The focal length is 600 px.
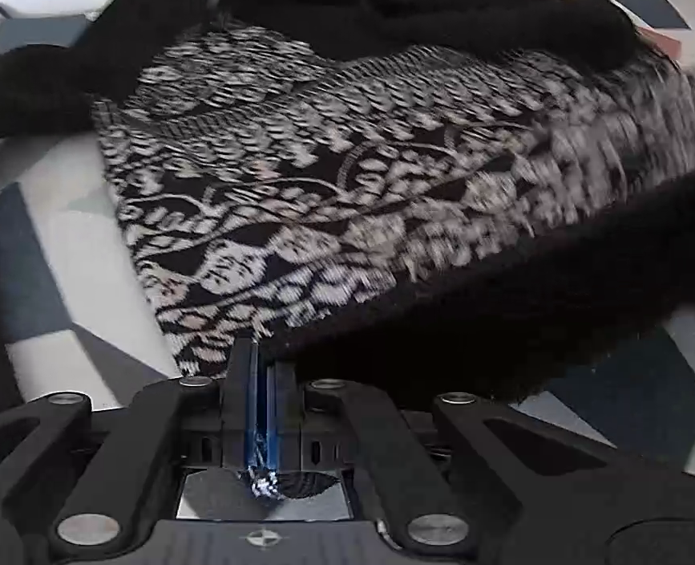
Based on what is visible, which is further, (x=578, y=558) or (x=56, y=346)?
(x=56, y=346)

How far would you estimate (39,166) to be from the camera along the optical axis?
0.341 meters

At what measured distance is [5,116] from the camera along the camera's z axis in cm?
32.3

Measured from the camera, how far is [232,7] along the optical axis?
17.51 inches

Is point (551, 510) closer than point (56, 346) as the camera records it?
Yes

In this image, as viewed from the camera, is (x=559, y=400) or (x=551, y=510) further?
(x=559, y=400)

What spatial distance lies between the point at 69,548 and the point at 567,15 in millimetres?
492

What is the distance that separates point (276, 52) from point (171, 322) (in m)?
0.248

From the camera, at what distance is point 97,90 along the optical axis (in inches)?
14.48

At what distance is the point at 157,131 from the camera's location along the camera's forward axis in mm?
347

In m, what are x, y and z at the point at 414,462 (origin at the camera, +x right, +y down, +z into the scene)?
(0.010, 0.025, 0.079)

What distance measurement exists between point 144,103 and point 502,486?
36.7cm

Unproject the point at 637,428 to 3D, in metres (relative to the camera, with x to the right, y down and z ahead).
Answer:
(0.135, 0.070, 0.246)

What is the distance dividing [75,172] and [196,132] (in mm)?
81

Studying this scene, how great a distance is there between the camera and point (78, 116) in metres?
0.350

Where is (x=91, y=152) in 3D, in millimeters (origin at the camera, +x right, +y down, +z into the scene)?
(-164, -82, 350)

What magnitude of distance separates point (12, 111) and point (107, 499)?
13.67 inches

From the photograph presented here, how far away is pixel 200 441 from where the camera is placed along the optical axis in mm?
98

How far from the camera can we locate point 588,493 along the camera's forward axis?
69 millimetres

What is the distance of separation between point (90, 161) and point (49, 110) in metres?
0.047

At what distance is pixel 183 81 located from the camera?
39.3 cm
